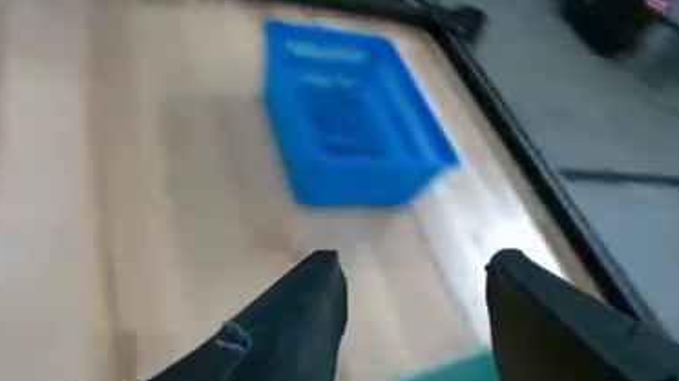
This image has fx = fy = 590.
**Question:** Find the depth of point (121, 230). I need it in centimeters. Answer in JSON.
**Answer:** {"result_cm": 34.6}

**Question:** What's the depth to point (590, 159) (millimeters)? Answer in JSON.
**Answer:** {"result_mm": 2307}

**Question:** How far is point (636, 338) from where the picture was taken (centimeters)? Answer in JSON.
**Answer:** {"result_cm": 7.1}

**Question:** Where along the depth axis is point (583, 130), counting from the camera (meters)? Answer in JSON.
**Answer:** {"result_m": 2.447}

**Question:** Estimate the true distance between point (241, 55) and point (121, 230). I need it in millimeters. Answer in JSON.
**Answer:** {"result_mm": 215}

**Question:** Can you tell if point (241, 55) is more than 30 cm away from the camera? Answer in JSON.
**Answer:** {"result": true}

